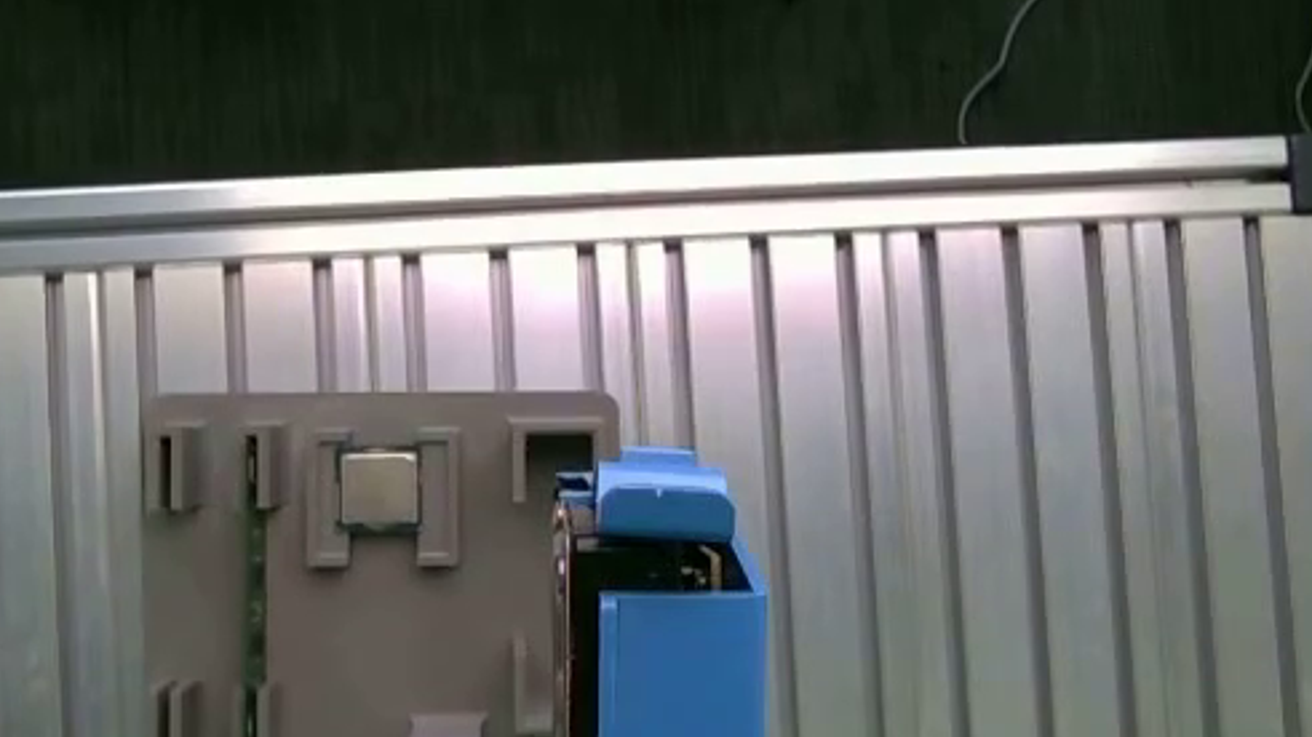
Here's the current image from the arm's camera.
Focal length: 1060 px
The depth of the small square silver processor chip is 44.6cm.
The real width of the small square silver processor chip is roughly 3.3cm.
